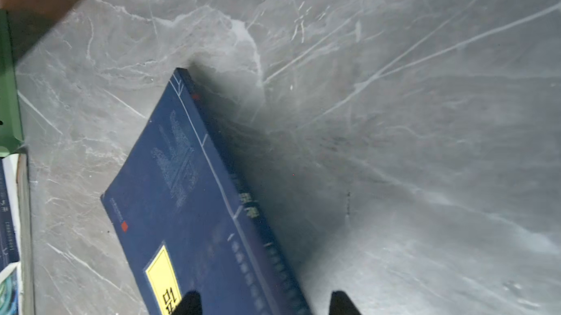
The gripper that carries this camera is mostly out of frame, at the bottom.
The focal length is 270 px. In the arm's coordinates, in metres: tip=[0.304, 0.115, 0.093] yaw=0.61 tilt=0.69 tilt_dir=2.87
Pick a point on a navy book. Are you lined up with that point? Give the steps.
Navy book: at (182, 208)
Going straight down, the gripper lands at: (323, 243)
Offset right in the picture ≈ -0.078 m
Offset up in the picture ≈ 0.019 m
Picture right, in the arm's axes = (cos(yaw), sin(yaw)) = (cos(0.61), sin(0.61)) = (0.820, 0.573)
Picture up, in the arm's axes = (-sin(yaw), cos(yaw)) = (-0.573, 0.820)
Move = offset right * picture right + offset up * picture up = -0.078 * (0.820, 0.573) + 0.019 * (-0.573, 0.820) = (-0.075, -0.029) m
Goal = tip + move = (0.304, 0.115) + (-0.075, -0.029) = (0.229, 0.086) m
Length of the move = sqrt((-0.075)^2 + (-0.029)^2) = 0.080 m
Lined up (within 0.02 m)? 0.080 >= 0.02, so no
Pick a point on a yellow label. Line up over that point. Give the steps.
Yellow label: at (160, 272)
Going straight down, the gripper lands at: (323, 243)
Offset right in the picture ≈ -0.100 m
Offset up in the picture ≈ -0.022 m
Picture right, in the arm's axes = (cos(yaw), sin(yaw)) = (cos(0.61), sin(0.61)) = (0.820, 0.573)
Picture up, in the arm's axes = (-sin(yaw), cos(yaw)) = (-0.573, 0.820)
Move = offset right * picture right + offset up * picture up = -0.100 * (0.820, 0.573) + (-0.022) * (-0.573, 0.820) = (-0.069, -0.075) m
Goal = tip + move = (0.304, 0.115) + (-0.069, -0.075) = (0.235, 0.040) m
Length of the move = sqrt((-0.069)^2 + (-0.075)^2) = 0.102 m
Lined up before moving (within 0.02 m)? 0.102 >= 0.02, so no
